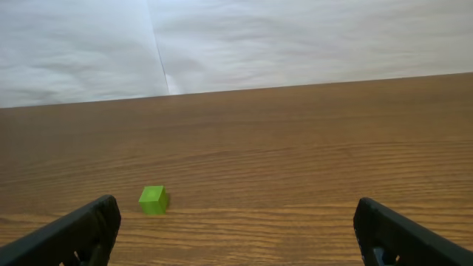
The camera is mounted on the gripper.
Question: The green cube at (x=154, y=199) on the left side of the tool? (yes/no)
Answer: Yes.

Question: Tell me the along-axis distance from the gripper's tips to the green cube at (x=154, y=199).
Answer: It's 0.13 m.

